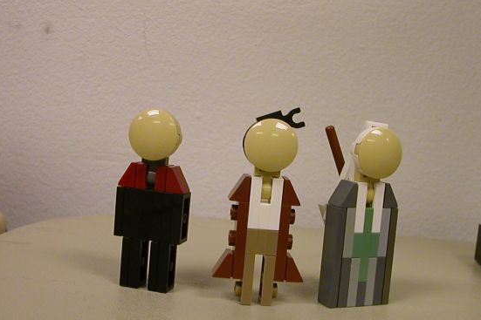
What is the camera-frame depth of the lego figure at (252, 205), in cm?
23.0
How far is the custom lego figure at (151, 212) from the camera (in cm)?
23.7
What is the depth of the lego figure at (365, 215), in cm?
24.2
